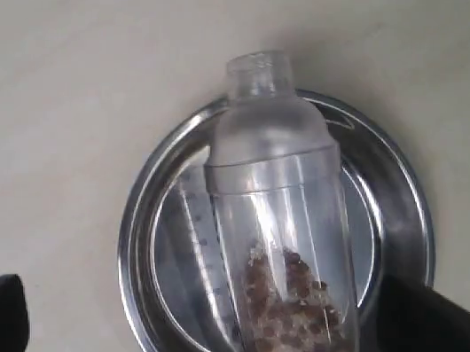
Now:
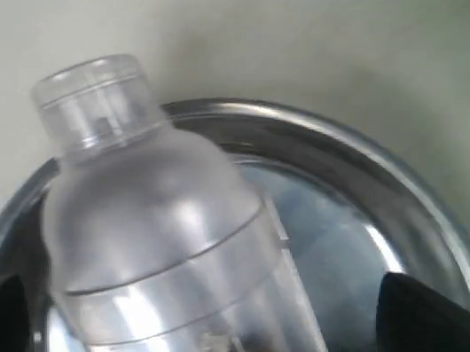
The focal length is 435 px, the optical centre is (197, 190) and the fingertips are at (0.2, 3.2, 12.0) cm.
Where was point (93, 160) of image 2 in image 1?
[252, 103]
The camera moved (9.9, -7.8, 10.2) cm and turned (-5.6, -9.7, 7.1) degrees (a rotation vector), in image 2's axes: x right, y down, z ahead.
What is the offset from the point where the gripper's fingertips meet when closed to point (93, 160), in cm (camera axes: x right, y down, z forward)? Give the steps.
In image 1: (252, 103)
Lens distortion: small
Corrected for the turn = (252, 103) rotated by (5.6, 9.7, -7.1) degrees = (317, 42)
Parallax in x = 317 - 93 = 224 px
Pixels from centre = 317 - 197 = 120 px
Depth = (focal length * move right - pixels from centre * move ahead) / parallax = (435 * 9.9 - 120 * 10.2) / 224 = (4306.5 - 1224) / 224 = 3082.5 / 224 = 13.8 cm
Right of the camera = (x - centre x) * depth / focal length = (93 - 197) * 13.8 / 435 = -3.3 cm
Down from the camera = (y - centre y) * depth / focal length = (160 - 190) * 13.8 / 435 = -1.0 cm
From the fingertips = (right, down, depth) - fingertips = (-3.3, -1.0, 13.8) - (0.2, 3.2, 12.0) = (-3.5, -4.2, 1.8) cm
If I closed now, would that point be between the fingertips? no
